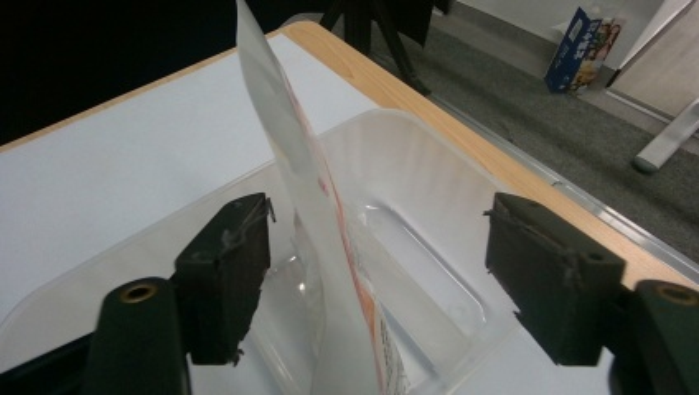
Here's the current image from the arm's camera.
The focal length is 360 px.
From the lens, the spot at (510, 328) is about 23.7 cm away.
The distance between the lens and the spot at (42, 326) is 16.3 cm.
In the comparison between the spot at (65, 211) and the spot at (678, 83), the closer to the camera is the spot at (65, 211).
